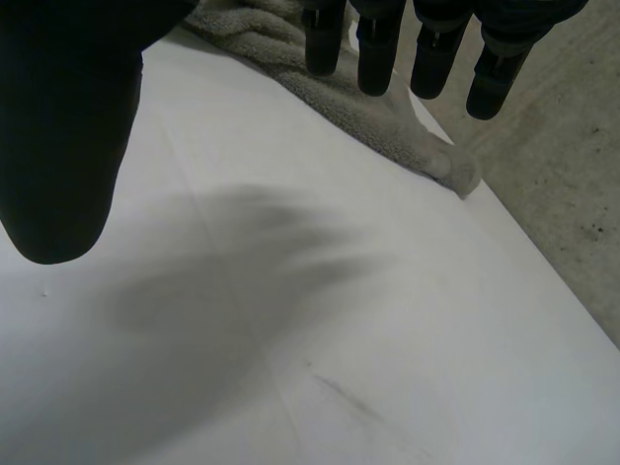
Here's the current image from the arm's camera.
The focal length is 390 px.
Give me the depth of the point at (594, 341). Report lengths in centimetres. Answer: 47.4
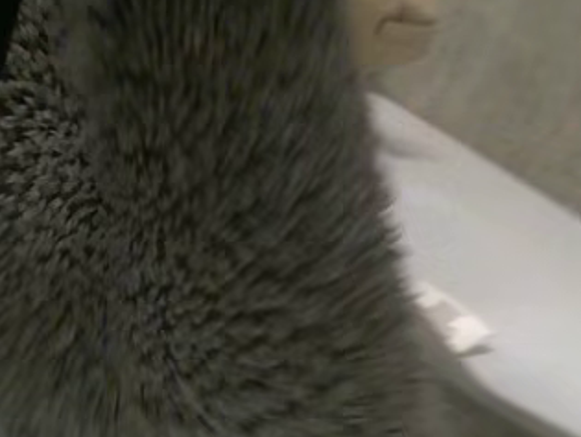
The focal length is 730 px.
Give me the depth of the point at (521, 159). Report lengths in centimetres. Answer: 68.6
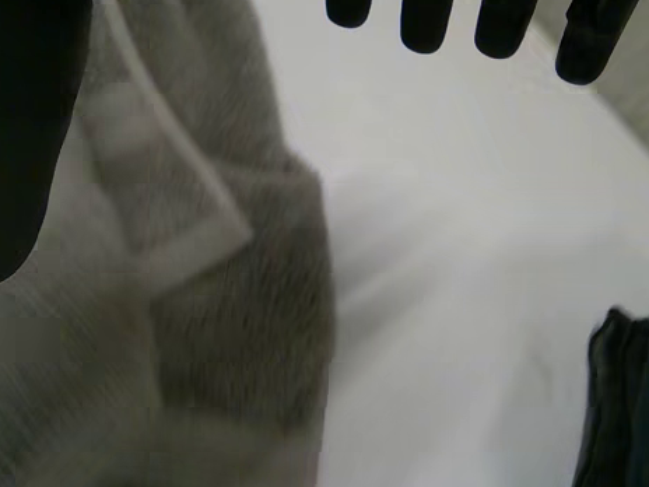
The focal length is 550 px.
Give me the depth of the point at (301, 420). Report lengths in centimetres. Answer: 25.0
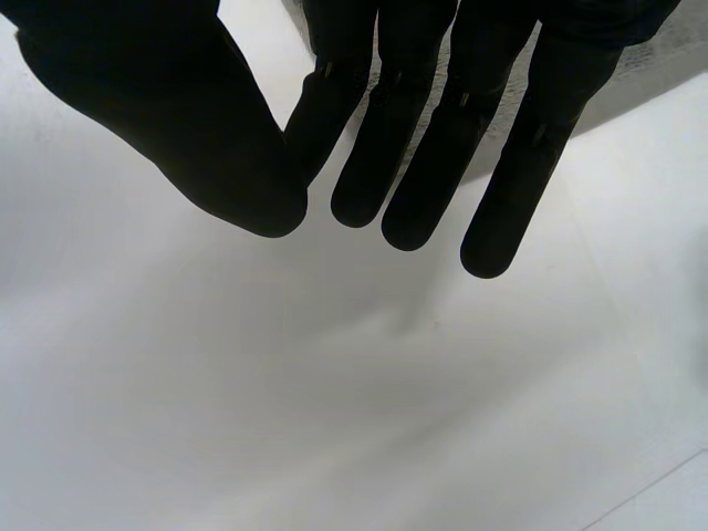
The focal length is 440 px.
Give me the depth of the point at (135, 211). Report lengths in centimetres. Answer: 19.3
